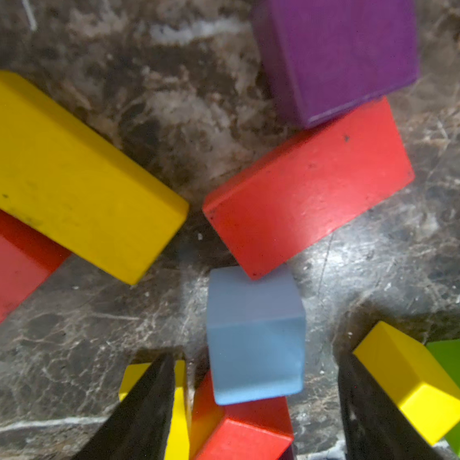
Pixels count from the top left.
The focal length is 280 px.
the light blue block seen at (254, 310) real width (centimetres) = 2.9
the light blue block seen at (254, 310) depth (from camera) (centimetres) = 8.4
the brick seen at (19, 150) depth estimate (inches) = 2.8
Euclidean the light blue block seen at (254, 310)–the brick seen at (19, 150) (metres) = 0.075
